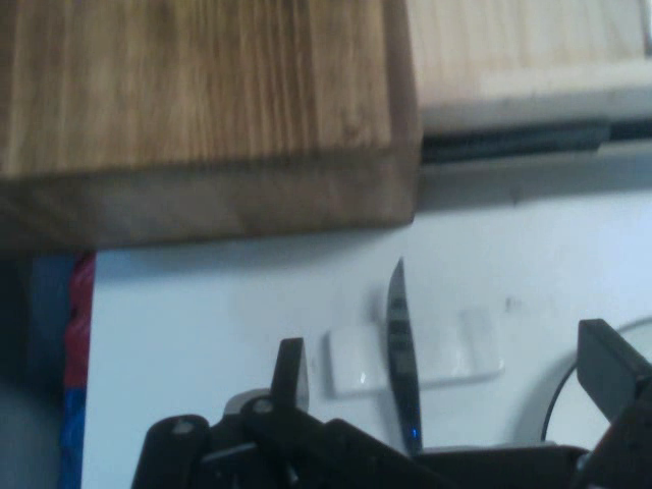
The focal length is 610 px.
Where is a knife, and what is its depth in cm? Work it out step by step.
Position in the image: (400, 357)
Opposite edges: (387, 359), (414, 356)
Size in pixels = sqrt((414 - 387)**2 + (359 - 356)**2) = 27 px
Physical size ~ 1.6 cm
Depth = focal length * physical size / size in pixels = 610 * 1.6 / 27 = 36.1 cm
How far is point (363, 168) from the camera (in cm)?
31.1
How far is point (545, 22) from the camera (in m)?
0.420
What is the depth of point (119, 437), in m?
0.389
